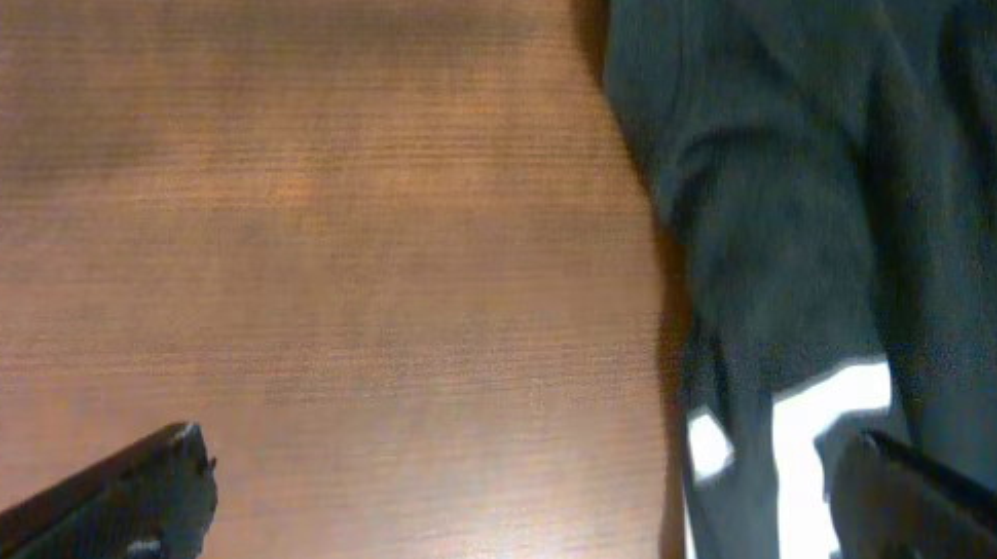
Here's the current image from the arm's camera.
The gap between the jaw tips and the black shirt at (837, 159) is about 15.6 centimetres.
